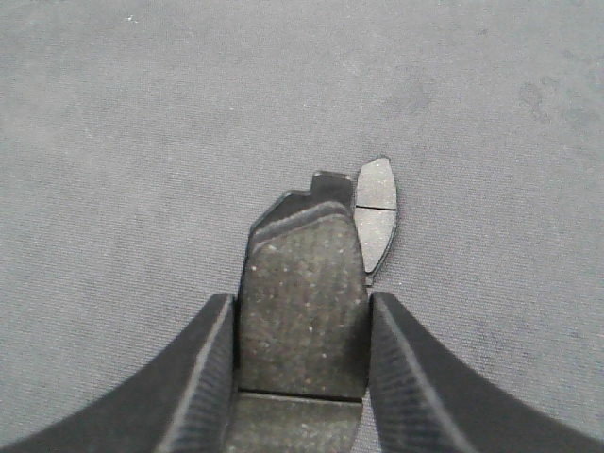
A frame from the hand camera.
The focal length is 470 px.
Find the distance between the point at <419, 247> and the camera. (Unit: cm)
36.9 centimetres.

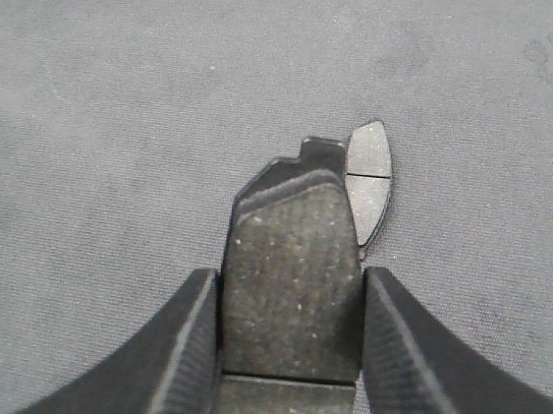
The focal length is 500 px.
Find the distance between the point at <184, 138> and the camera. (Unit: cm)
41.9 centimetres.

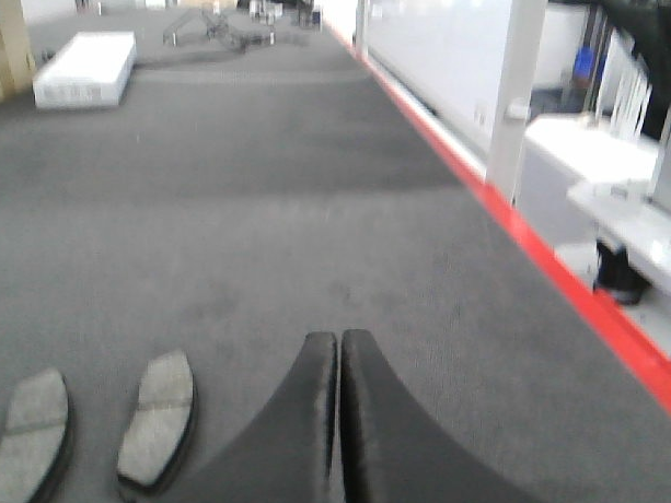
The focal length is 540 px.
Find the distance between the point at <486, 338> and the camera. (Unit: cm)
41.8 centimetres.

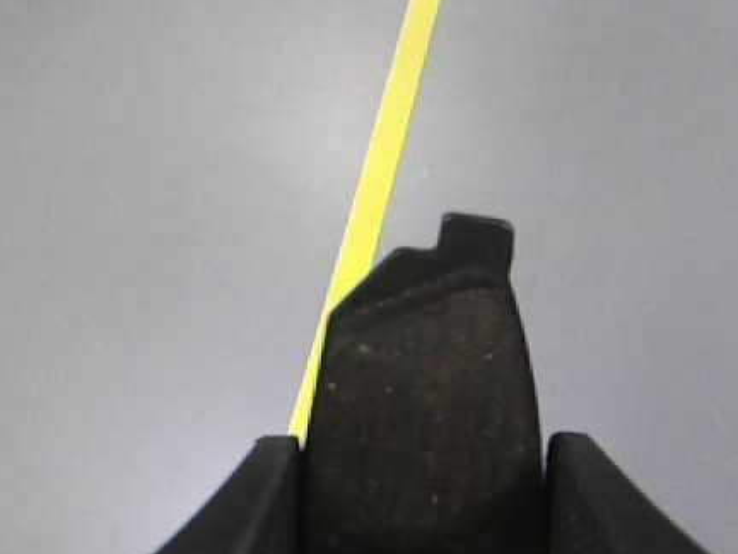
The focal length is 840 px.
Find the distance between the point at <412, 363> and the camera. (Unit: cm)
11.5 centimetres.

